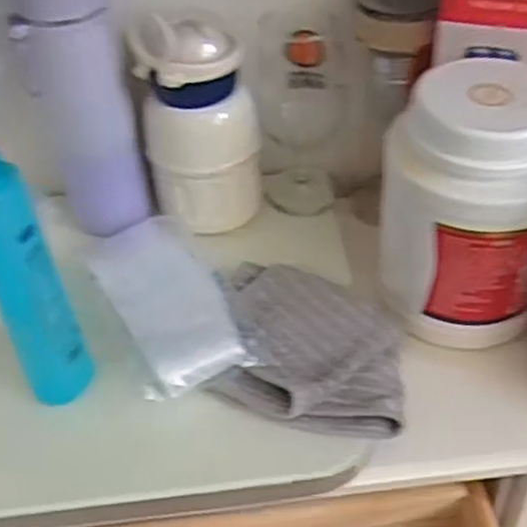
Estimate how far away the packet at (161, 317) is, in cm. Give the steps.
Opposite edges: (126, 229), (214, 376)
Actual span ≈ 12.8 cm
Span in pixels = sqrt((214 - 126)^2 + (376 - 229)^2) = 171 px
Focal length ≈ 750 px
Depth = focal length * actual span / span in pixels = 750 * 12.8 / 171 = 56.1 cm
